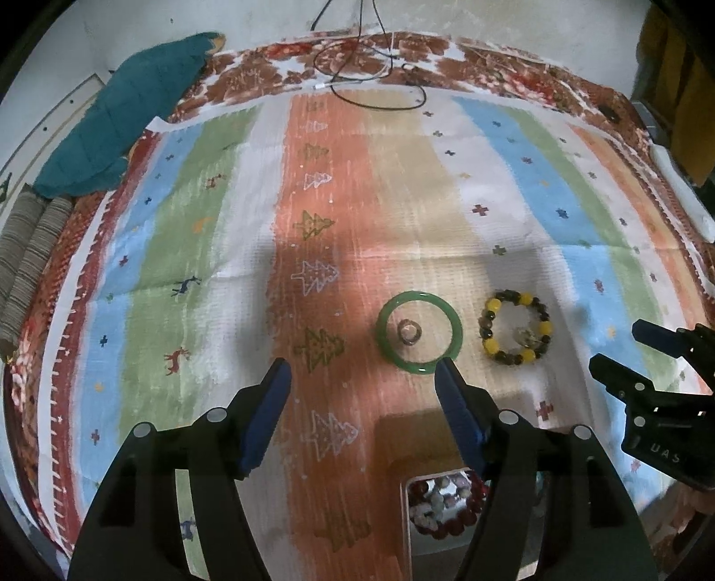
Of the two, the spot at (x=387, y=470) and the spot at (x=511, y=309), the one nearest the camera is the spot at (x=387, y=470).
